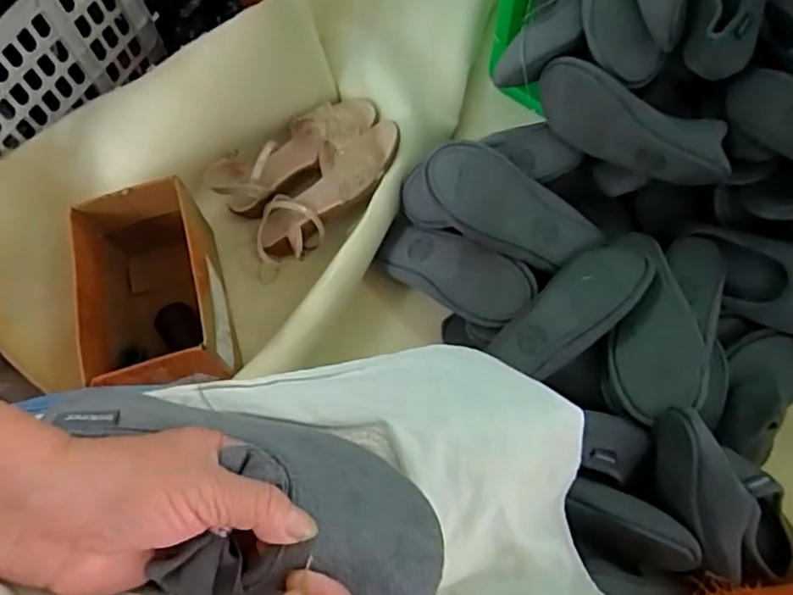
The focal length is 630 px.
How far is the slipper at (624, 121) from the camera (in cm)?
73.9
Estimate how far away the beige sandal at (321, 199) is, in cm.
85.1
